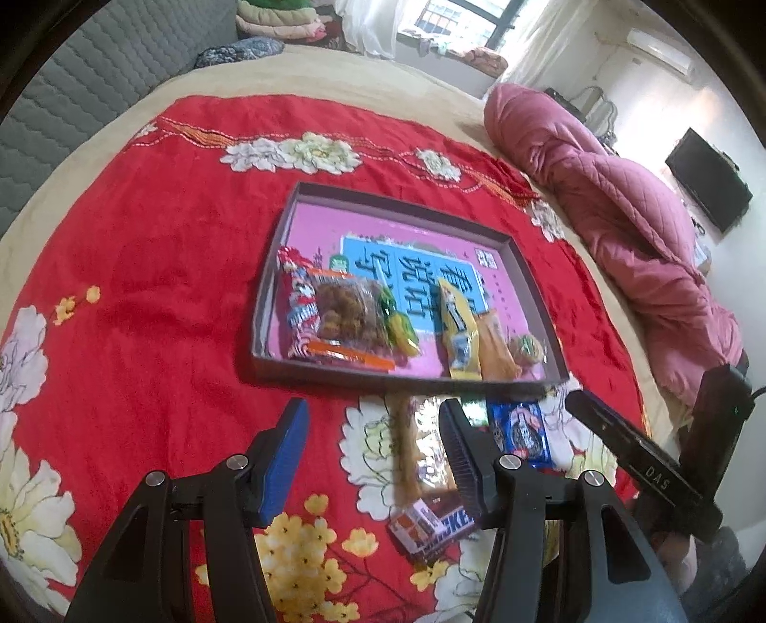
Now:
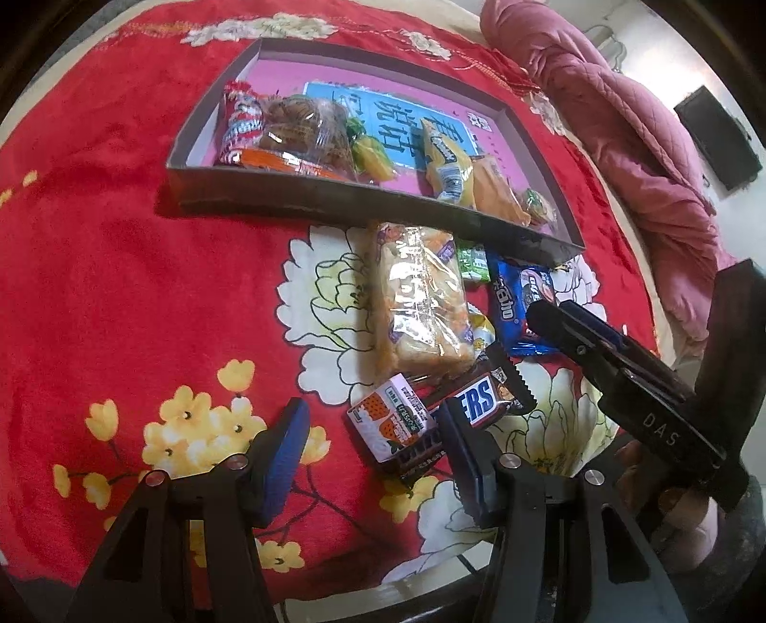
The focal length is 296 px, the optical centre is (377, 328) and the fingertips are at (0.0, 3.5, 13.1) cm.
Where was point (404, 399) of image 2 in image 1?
[422, 516]
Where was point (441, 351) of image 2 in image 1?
[449, 485]
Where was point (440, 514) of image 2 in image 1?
[449, 585]
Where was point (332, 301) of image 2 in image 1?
[376, 452]
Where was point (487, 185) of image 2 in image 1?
[489, 343]
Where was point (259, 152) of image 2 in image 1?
[321, 342]
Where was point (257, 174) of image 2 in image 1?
[324, 370]
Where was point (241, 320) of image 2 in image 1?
[316, 468]
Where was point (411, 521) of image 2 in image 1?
[429, 589]
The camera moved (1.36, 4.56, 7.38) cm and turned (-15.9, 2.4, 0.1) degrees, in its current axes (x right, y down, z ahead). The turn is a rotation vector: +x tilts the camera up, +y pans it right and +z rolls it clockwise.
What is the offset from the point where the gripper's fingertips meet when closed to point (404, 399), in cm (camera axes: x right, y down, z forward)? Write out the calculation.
In image 1: (422, 516)
Lens distortion: too large to triangulate
Depth by eye ≈ 11.7 cm
Right of the camera = (x - centre x) × depth / focal length = (404 - 377) × 11.7 / 296 = 1.1 cm
Down from the camera = (y - centre y) × depth / focal length = (399 - 328) × 11.7 / 296 = 2.8 cm
Offset = (right, down, depth) - fingertips = (1.1, 2.8, 11.7) - (0.0, 3.5, 13.1) = (1.1, -0.7, -1.4) cm
Between the fingers? yes
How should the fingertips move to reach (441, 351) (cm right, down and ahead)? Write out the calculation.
In image 1: (449, 485)
Lens distortion: too large to triangulate
Depth by eye ≈ 13.4 cm
Right of the camera = (x - centre x) × depth / focal length = (441 - 377) × 13.4 / 296 = 2.9 cm
Down from the camera = (y - centre y) × depth / focal length = (351 - 328) × 13.4 / 296 = 1.0 cm
Offset = (right, down, depth) - fingertips = (2.9, 1.0, 13.4) - (0.0, 3.5, 13.1) = (2.9, -2.5, 0.3) cm
Between the fingers? no
